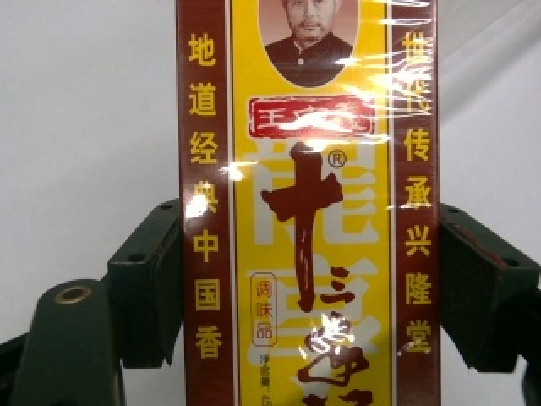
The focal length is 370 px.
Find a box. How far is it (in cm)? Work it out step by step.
Position in the image: (306, 71)
Opposite edges: (182, 204), (436, 201)
Span in pixels = √((436 - 182)² + (204 - 201)²) = 254 px
Actual span ≈ 5.8 cm
Distance = focal length · actual span / span in pixels = 370 · 5.8 / 254 = 8.4 cm
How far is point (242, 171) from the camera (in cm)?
8.5
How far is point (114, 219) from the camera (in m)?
0.178
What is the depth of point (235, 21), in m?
0.084
